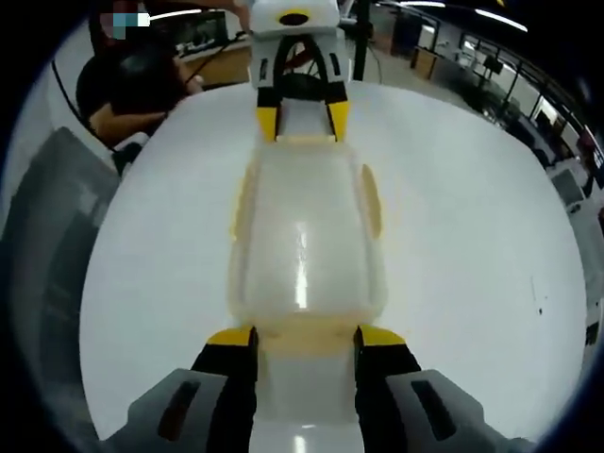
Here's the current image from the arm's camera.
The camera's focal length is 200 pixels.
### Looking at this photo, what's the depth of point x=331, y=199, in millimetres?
Somewhere near 158 mm.

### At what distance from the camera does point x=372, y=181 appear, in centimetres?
I'd say 17.7 cm.

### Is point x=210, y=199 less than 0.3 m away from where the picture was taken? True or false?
true

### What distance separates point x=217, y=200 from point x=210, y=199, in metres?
Best guess: 0.008 m.

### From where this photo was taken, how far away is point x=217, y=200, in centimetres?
It's 17.5 cm away.

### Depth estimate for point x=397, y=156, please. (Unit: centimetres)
Roughly 20.8 cm from the viewpoint.

